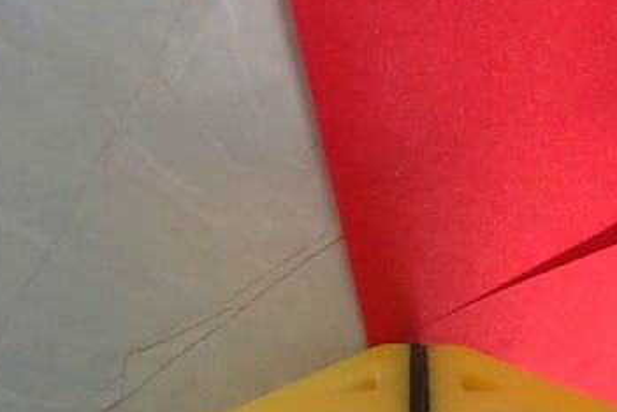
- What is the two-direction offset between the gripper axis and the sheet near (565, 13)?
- Right 19 millimeters, then up 45 millimeters.
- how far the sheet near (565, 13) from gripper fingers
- 53 millimeters.
